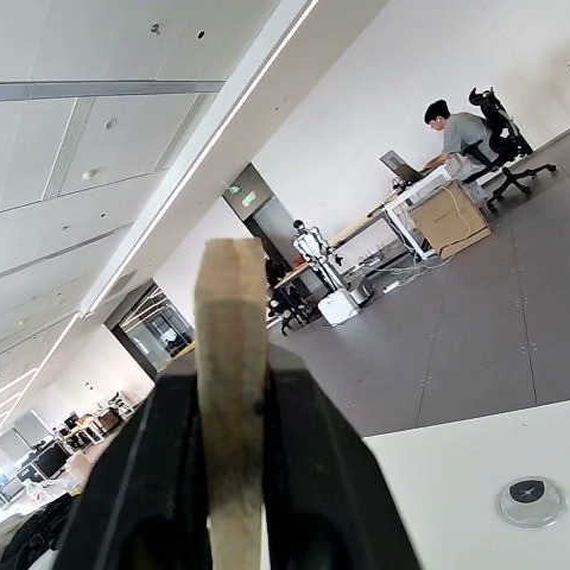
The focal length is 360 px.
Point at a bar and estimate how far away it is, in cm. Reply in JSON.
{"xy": [232, 356], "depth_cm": 6.9}
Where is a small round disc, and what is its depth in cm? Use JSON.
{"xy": [530, 499], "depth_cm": 33.6}
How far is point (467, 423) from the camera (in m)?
0.469
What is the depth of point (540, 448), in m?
0.373
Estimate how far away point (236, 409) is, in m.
0.072
